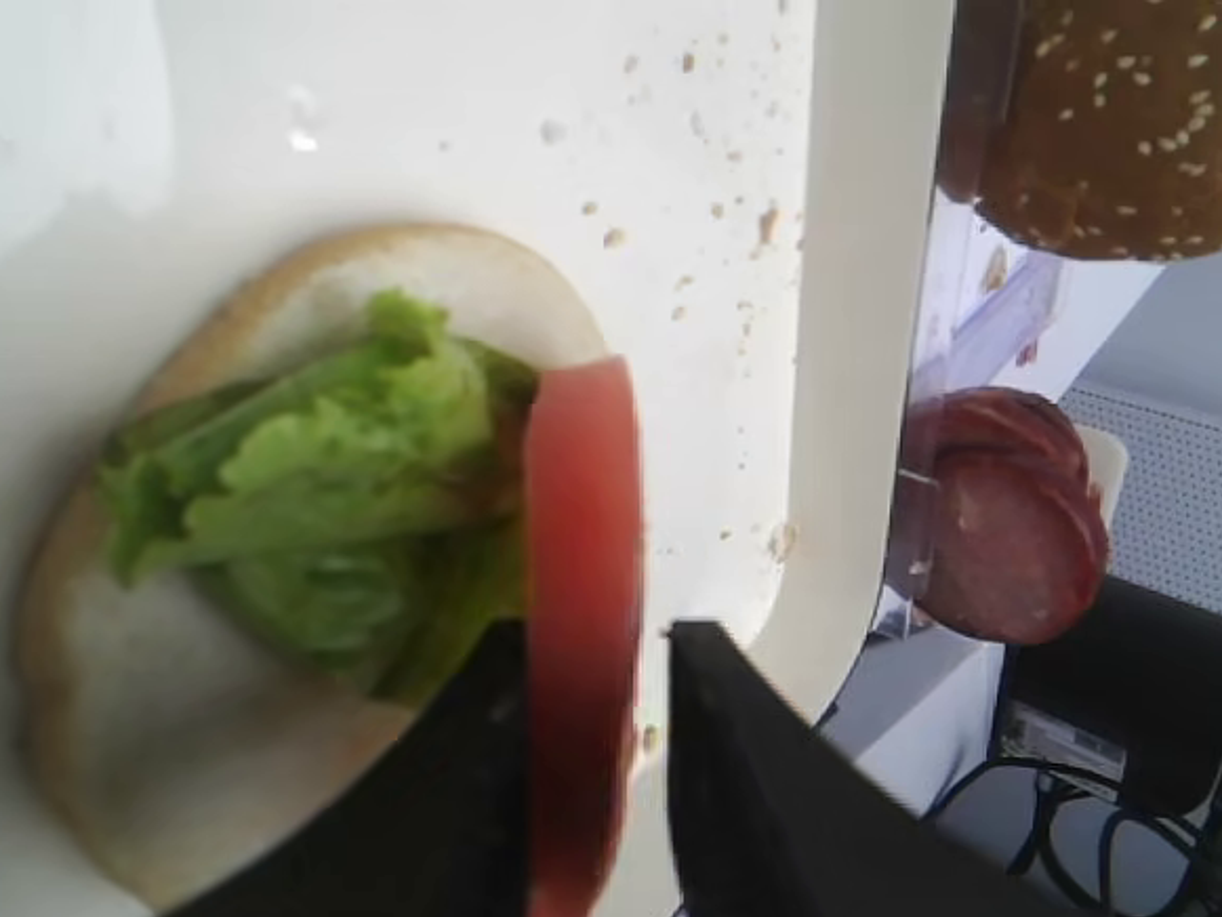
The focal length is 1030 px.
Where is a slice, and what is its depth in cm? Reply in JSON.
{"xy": [577, 653], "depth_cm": 10.2}
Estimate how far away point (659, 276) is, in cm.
18.5
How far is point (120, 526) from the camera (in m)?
0.093
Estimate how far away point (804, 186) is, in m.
0.217
